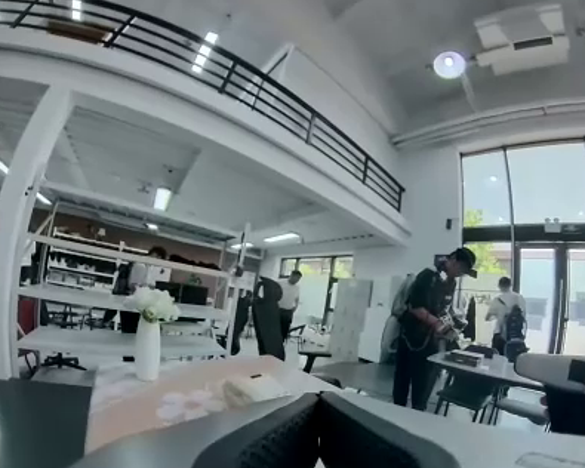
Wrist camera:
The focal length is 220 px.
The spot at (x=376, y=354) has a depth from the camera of 3.3 m.
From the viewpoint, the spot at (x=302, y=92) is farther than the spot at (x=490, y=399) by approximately 2.2 m.
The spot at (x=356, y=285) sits 4.2 m from the camera.
